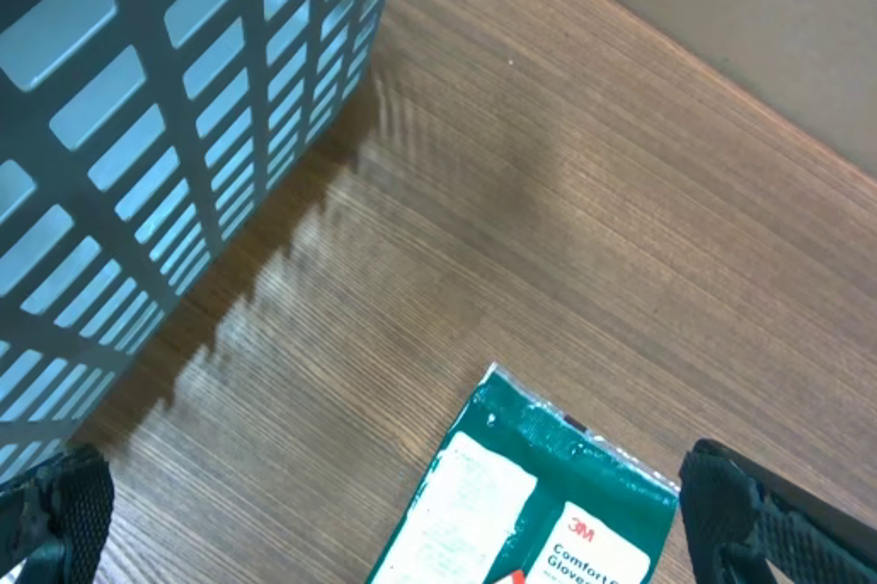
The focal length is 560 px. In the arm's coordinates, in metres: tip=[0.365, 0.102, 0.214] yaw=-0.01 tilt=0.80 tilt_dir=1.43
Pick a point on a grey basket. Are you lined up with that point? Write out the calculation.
Grey basket: pixel (94, 106)
Going straight down, the gripper lands at: (345, 470)
Offset right in the picture ≈ -0.070 m
Offset up in the picture ≈ 0.079 m
Picture right, in the arm's axes = (cos(yaw), sin(yaw)) = (cos(-0.01), sin(-0.01)) = (1.000, -0.010)
Picture up, in the arm's axes = (-sin(yaw), cos(yaw)) = (0.010, 1.000)
Move = offset right * picture right + offset up * picture up = -0.070 * (1.000, -0.010) + 0.079 * (0.010, 1.000) = (-0.069, 0.080) m
Target = tip + move = (0.365, 0.102) + (-0.069, 0.080) = (0.296, 0.182) m
Length of the move = sqrt((-0.069)^2 + 0.080^2) = 0.106 m
Lined up (within 0.02 m)? 0.106 >= 0.02, so no
